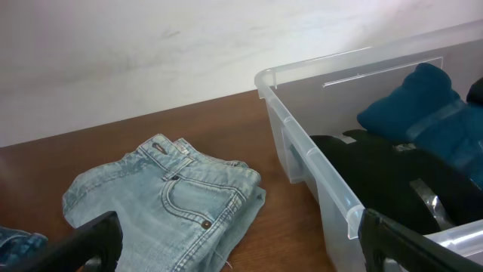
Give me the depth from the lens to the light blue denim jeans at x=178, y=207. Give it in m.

0.283 meters.

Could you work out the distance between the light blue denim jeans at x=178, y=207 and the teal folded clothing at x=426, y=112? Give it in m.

0.320 meters.

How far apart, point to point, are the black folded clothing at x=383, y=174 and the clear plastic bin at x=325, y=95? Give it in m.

0.161 meters.

